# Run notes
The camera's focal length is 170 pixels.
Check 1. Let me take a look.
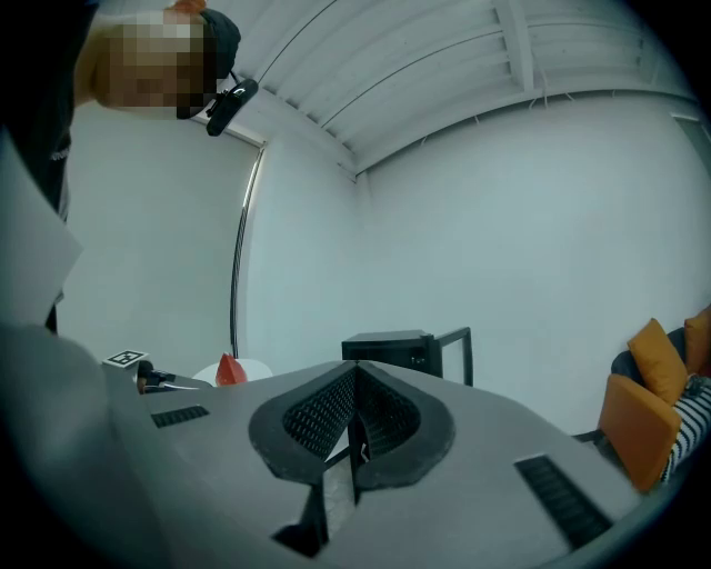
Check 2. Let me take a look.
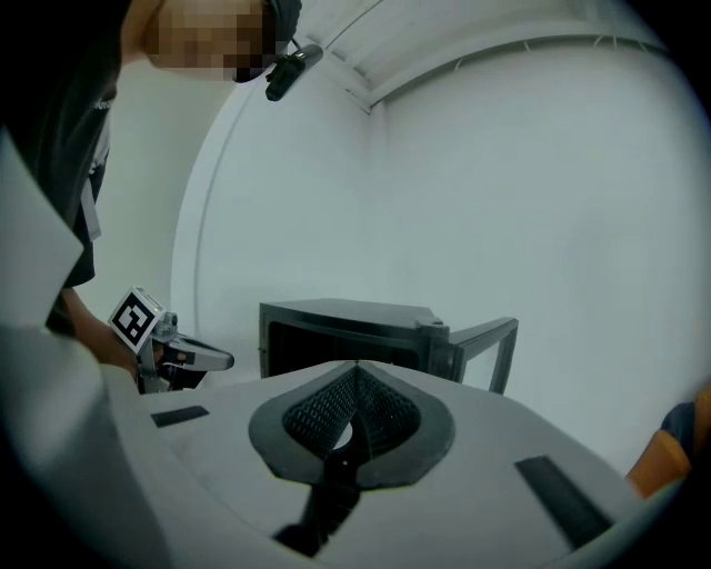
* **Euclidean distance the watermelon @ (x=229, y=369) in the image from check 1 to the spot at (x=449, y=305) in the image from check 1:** 48.8 inches
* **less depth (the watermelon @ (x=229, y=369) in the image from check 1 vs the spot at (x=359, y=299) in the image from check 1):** The watermelon @ (x=229, y=369) in the image from check 1
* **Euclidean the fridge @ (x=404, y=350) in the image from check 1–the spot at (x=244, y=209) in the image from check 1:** 50.8 inches
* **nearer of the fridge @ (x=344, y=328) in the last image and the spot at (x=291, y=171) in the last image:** The fridge @ (x=344, y=328) in the last image
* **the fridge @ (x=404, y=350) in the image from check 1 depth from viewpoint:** 25.8 inches
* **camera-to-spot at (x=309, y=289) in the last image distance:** 33.2 inches
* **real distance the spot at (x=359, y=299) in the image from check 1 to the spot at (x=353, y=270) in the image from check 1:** 10.0 inches
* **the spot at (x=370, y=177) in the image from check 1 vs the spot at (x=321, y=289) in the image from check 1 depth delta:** 20.3 inches
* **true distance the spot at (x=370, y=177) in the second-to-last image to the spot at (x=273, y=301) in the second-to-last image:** 63.1 inches
